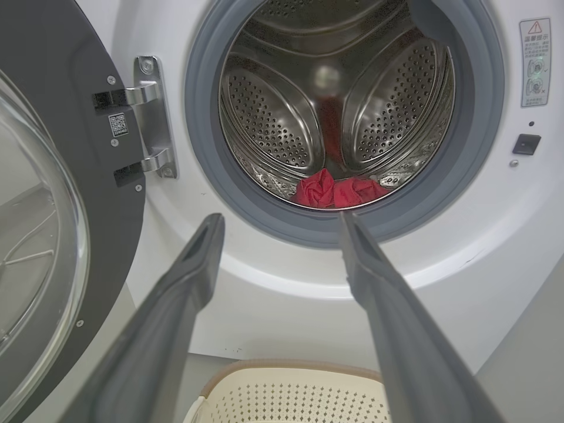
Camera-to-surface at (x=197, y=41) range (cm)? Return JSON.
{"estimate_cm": 29.1}
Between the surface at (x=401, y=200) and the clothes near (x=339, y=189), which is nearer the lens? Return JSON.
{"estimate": "surface at (x=401, y=200)"}
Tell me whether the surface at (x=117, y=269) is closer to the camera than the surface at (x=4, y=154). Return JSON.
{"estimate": false}
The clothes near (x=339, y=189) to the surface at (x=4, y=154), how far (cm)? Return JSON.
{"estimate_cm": 43.1}
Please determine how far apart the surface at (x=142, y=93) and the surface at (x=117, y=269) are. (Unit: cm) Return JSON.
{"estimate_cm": 19.6}
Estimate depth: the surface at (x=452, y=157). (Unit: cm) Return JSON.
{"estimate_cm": 33.3}
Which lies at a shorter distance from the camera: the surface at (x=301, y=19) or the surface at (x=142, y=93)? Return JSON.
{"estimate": "surface at (x=142, y=93)"}
